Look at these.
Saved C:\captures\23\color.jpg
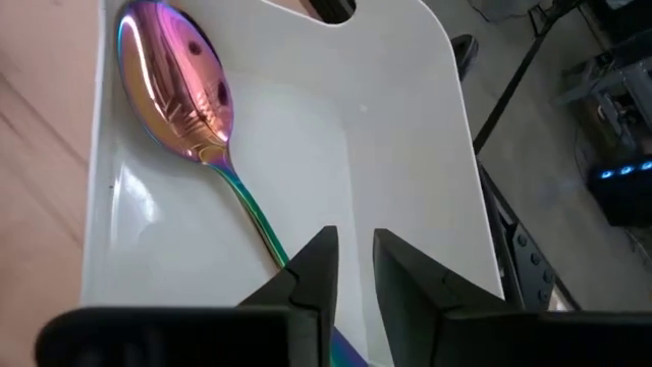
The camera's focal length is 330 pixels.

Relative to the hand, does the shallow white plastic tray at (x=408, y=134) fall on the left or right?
right
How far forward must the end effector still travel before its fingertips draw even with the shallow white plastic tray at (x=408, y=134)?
~6.7 cm
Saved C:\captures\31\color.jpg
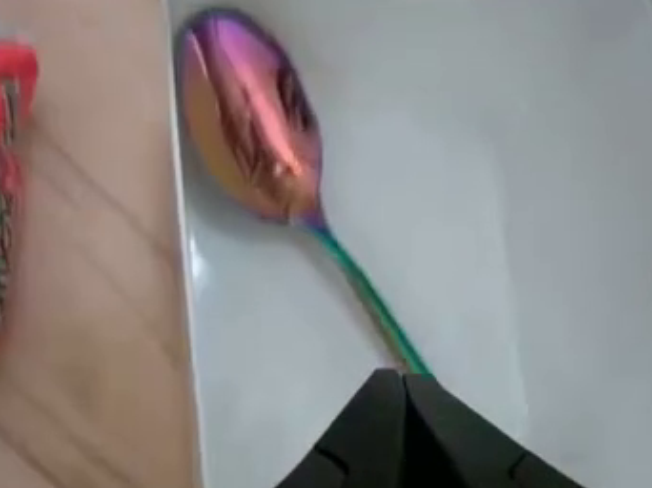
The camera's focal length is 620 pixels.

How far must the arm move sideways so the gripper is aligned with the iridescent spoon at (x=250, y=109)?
3.9 cm left
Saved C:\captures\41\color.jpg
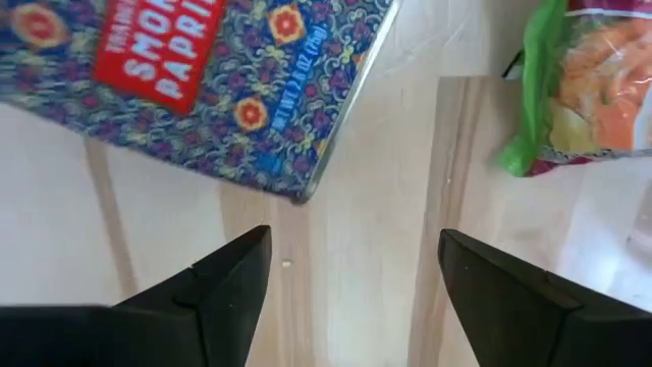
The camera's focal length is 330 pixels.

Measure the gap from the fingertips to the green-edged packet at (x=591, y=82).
~9.7 cm
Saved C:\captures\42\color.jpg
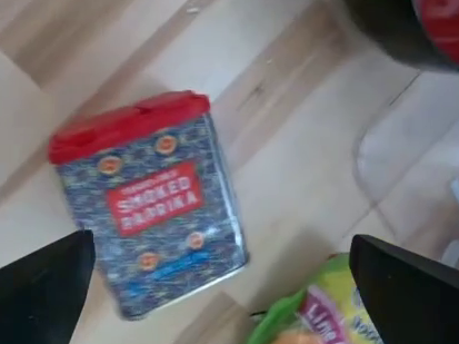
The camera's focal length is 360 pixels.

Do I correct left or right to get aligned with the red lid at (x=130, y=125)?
left
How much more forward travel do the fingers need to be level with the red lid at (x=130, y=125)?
~3.9 cm
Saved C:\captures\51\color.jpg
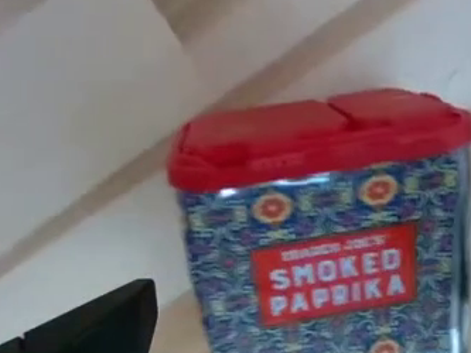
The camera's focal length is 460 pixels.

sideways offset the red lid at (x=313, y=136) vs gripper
0.5 cm left
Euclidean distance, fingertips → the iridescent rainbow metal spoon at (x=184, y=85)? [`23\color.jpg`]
~9.1 cm
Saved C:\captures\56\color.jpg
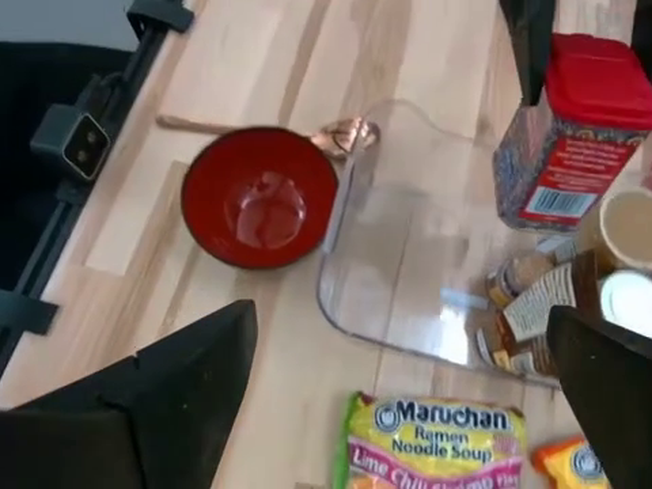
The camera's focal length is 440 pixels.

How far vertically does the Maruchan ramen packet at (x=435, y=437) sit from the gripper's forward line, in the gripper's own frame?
18.1 cm down
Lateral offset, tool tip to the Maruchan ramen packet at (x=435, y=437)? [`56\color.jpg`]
3.9 cm right
